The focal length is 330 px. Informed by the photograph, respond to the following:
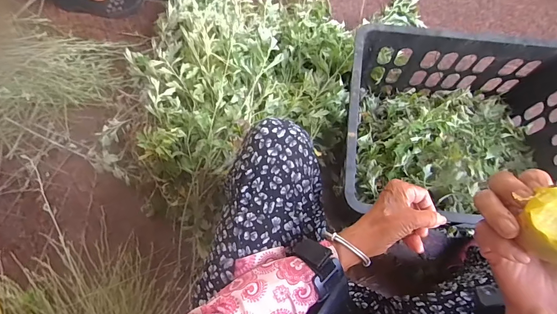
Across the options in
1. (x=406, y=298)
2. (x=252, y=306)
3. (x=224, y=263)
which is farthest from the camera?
(x=406, y=298)

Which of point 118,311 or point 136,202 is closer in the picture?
point 118,311

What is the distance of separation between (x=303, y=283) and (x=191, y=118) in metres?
0.448

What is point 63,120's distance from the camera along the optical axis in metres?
0.885

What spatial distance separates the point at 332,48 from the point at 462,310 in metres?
0.632

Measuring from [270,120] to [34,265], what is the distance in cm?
73.4

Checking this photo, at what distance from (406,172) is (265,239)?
1.413 feet

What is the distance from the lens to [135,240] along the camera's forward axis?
774 mm

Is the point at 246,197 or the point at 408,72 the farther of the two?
the point at 408,72

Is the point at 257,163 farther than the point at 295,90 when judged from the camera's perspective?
No

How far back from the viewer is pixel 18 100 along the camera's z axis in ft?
2.784

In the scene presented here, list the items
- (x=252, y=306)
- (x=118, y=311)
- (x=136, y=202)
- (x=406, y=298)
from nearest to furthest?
(x=252, y=306), (x=406, y=298), (x=118, y=311), (x=136, y=202)

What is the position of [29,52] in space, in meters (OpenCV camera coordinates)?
(-0.623, -0.262, 0.878)

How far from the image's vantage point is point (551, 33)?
929 millimetres

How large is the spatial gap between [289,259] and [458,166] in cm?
46.0

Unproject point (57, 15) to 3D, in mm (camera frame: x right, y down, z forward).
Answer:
(-628, -401, 994)

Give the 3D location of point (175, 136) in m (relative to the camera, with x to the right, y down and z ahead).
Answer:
(-0.197, -0.037, 0.645)

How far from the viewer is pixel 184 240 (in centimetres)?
68.0

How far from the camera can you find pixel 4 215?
81.5cm

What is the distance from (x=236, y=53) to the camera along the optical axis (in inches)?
28.66

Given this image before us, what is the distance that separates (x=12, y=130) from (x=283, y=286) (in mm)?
890

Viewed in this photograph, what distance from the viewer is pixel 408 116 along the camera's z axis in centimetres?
74.9

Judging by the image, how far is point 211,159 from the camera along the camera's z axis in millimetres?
639
